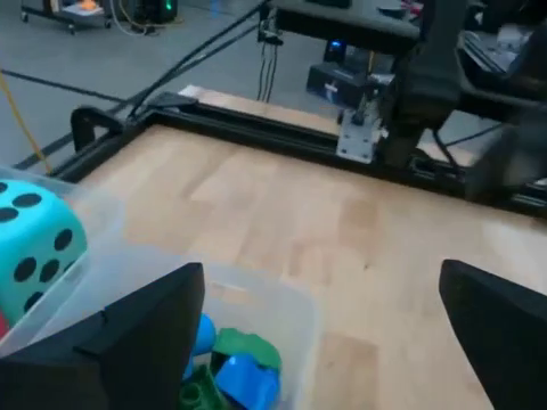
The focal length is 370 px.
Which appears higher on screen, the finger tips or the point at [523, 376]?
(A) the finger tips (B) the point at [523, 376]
(A) the finger tips
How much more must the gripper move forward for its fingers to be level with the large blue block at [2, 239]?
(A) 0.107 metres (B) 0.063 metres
(A) 0.107 metres
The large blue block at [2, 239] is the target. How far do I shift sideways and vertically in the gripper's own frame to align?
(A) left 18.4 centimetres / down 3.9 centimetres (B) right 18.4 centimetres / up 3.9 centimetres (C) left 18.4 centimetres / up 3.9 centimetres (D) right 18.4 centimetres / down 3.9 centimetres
(A) left 18.4 centimetres / down 3.9 centimetres
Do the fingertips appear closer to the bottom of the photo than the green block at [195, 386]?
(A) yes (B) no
(B) no
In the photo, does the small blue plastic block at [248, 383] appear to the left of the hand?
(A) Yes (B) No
(A) Yes
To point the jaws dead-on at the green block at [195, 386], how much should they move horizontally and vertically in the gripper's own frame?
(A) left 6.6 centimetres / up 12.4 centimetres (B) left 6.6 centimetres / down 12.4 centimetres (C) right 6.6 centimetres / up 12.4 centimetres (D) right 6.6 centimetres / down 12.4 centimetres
(B) left 6.6 centimetres / down 12.4 centimetres
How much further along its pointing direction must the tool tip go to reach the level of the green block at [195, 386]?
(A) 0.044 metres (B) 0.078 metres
(B) 0.078 metres
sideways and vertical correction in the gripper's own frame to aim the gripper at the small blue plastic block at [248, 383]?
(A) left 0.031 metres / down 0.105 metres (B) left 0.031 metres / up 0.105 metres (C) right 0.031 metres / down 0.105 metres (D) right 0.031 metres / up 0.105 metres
(A) left 0.031 metres / down 0.105 metres
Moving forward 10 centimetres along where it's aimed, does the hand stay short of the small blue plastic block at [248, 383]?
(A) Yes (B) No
(B) No
